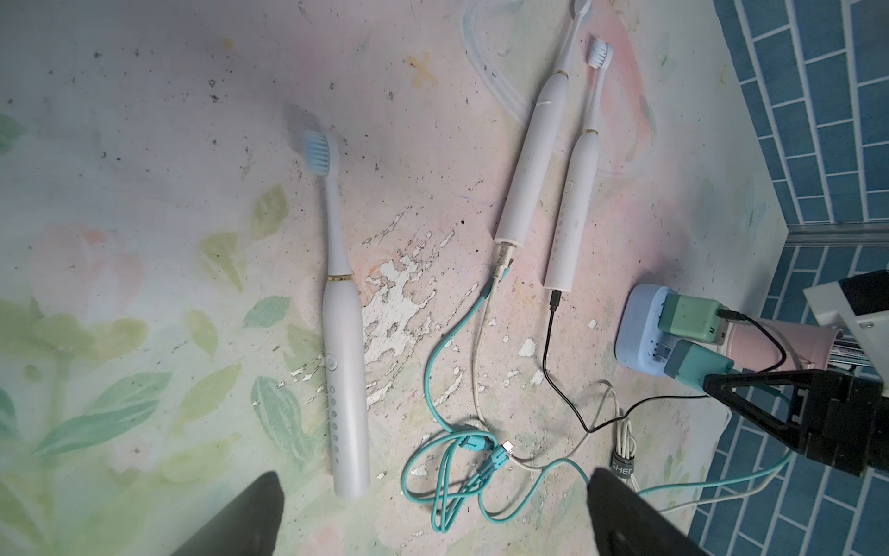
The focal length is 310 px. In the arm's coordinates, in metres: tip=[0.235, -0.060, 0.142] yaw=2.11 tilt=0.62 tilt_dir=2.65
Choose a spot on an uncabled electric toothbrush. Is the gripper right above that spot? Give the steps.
Uncabled electric toothbrush: at (344, 386)
Going straight down, the gripper lands at: (337, 359)
Offset right in the image ≈ 0.003 m
Offset up in the image ≈ -0.017 m
Image right, in the arm's axes = (cos(yaw), sin(yaw)) = (cos(2.11), sin(2.11)) = (-0.513, 0.858)
Image up, in the arm's axes = (-sin(yaw), cos(yaw)) = (-0.858, -0.513)
Move = offset right · image right + offset up · image up = 0.003 · (-0.513, 0.858) + (-0.017) · (-0.858, -0.513) = (0.013, 0.011) m
Target = tip + move = (0.235, -0.060) + (0.013, 0.011) = (0.248, -0.049) m
Distance to move = √(0.013² + 0.011²) = 0.017 m
Lined up (within 0.02 m)? 0.017 < 0.02, so yes
